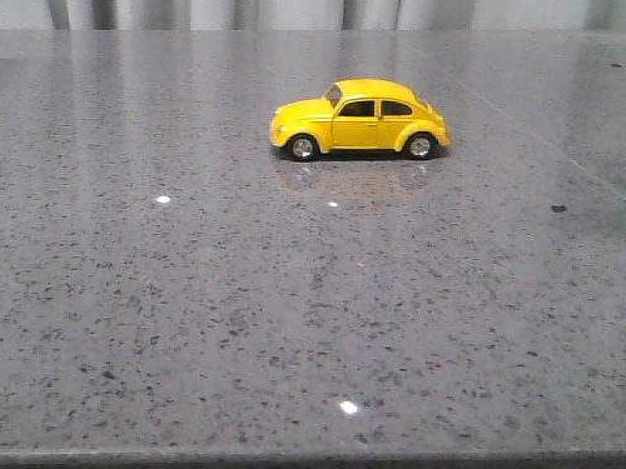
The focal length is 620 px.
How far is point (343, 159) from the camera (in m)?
0.36
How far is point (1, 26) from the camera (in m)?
0.75
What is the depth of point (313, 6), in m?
0.74
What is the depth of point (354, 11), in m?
0.78
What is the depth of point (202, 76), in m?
0.78
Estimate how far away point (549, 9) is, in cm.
76.1
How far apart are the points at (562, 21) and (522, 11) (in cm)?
4.8
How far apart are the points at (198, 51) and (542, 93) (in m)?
0.45
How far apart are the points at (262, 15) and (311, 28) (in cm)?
7.5
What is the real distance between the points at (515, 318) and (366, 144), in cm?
15.1
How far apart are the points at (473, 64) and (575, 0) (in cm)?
13.6
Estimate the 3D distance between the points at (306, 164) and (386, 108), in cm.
5.6
